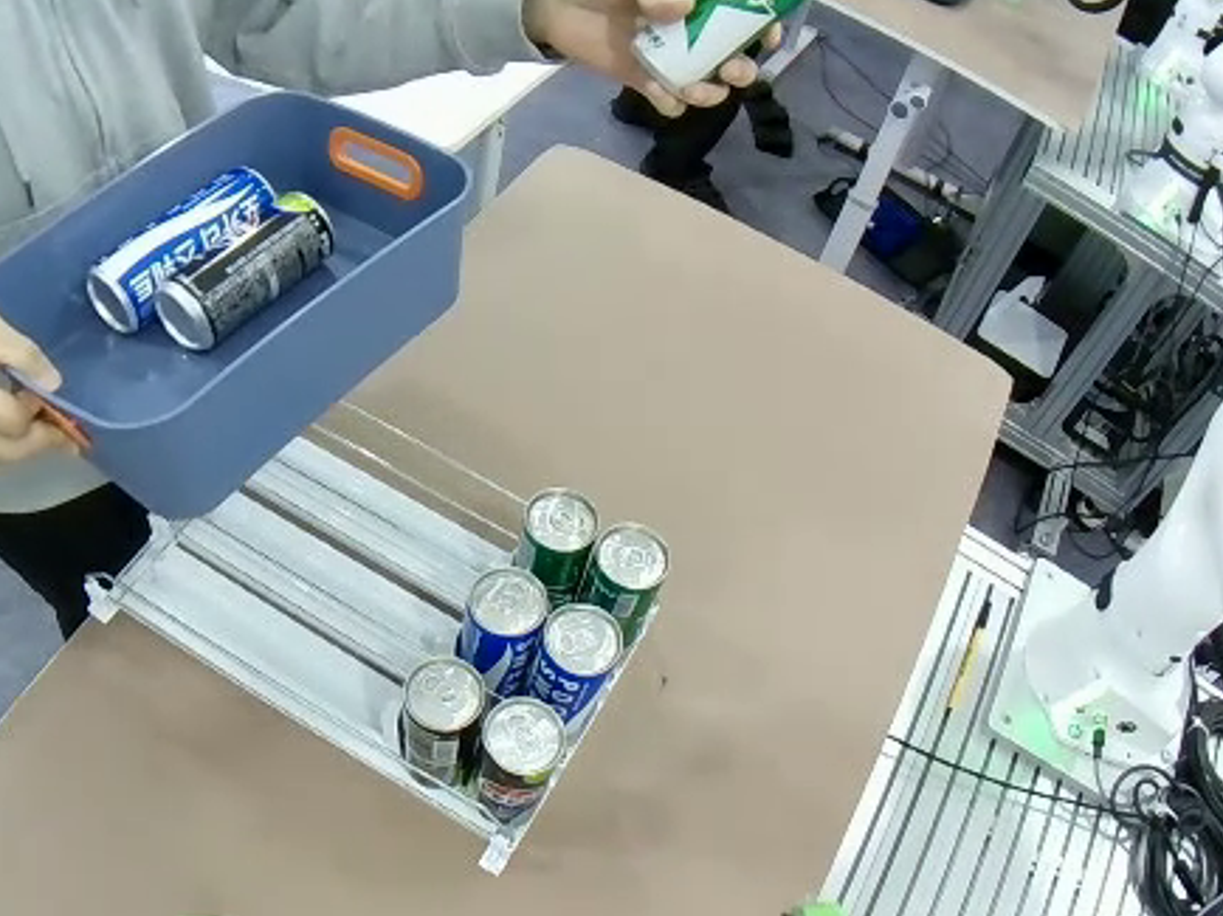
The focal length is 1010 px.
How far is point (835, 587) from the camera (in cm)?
86.3
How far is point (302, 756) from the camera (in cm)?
72.8
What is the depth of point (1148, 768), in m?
0.946
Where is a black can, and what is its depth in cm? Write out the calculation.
Pixel: (443, 691)
Edges: (400, 717), (479, 725)
Size in the image = sqrt((479 - 400)^2 + (725 - 717)^2) = 79 px
Actual size ≈ 4.9 cm
Distance = focal length * actual size / size in the image = 1010 * 4.9 / 79 = 62.6 cm
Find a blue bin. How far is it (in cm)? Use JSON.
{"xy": [176, 421], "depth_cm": 49.6}
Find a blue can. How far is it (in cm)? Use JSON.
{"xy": [218, 212], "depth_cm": 60.2}
